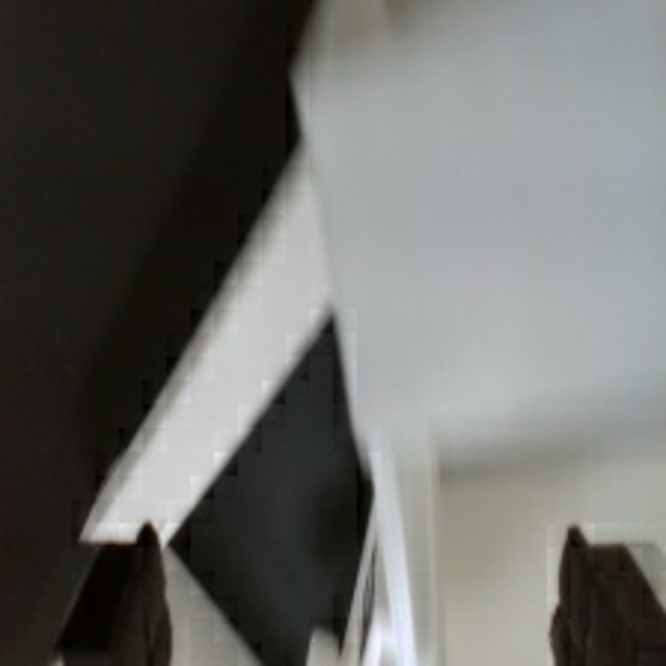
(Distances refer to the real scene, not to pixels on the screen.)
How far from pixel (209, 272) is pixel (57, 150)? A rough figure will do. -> 6cm.
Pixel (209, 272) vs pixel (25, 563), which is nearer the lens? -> Pixel (209, 272).
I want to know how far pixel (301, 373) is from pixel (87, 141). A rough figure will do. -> 9cm.
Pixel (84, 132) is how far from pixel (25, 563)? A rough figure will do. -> 15cm.
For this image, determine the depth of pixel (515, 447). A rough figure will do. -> 18cm.
